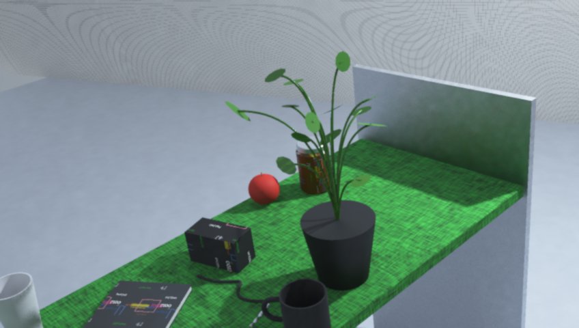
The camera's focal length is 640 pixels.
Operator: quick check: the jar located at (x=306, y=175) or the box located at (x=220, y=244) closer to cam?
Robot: box
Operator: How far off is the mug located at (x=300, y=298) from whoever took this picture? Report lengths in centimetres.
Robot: 115
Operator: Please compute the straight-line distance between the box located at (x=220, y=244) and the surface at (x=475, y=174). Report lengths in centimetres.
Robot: 66
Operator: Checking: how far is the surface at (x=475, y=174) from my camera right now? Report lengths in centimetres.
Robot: 155
